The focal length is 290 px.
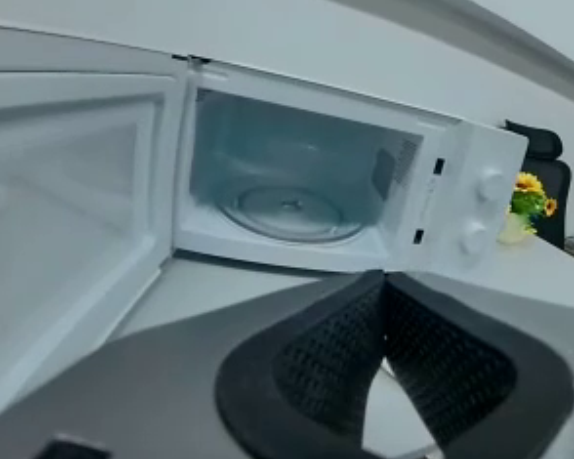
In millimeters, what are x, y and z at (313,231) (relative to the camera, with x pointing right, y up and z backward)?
(37, -3, -436)

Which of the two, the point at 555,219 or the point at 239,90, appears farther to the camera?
the point at 555,219

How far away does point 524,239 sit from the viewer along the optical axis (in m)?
0.589

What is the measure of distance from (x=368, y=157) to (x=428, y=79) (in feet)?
2.397

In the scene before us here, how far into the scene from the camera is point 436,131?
12.37 inches

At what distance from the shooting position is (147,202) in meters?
0.318

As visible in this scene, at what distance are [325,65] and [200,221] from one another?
81.8 centimetres

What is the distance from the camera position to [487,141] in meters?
0.284

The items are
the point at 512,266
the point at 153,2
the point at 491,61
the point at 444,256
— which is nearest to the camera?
the point at 444,256

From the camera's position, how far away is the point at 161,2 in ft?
2.683

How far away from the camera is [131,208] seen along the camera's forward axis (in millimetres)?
298

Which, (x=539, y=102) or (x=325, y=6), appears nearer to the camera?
(x=325, y=6)

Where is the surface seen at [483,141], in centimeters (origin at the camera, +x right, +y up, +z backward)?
(22.8, 9.4, -28.4)

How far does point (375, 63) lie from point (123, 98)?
1.001 metres

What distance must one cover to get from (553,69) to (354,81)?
3.888 ft

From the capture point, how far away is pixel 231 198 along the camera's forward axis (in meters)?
0.492

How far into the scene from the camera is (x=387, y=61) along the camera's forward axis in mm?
949

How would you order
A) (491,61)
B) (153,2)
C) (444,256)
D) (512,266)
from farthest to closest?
(491,61)
(153,2)
(512,266)
(444,256)

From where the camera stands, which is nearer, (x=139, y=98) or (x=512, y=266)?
(x=139, y=98)

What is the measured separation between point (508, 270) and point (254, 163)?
21.24 inches

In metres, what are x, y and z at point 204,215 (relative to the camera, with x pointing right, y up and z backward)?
(-0.112, 0.016, -0.423)

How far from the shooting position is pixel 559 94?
3.464ft

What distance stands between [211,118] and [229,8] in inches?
25.61
